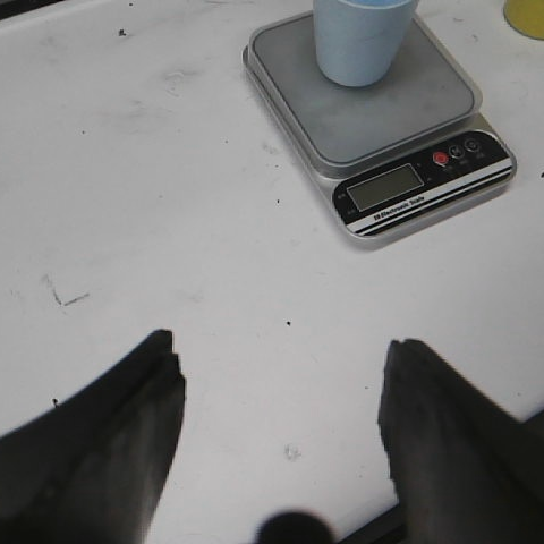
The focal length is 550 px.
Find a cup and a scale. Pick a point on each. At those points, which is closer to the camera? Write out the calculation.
Cup: pixel (358, 33), depth ≈ 36.2 cm
Scale: pixel (399, 152), depth ≈ 40.8 cm
Compare the depths: 36.2 < 40.8
Closer: cup
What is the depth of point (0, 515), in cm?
5.8
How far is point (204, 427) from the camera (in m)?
0.340
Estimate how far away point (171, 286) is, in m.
0.382
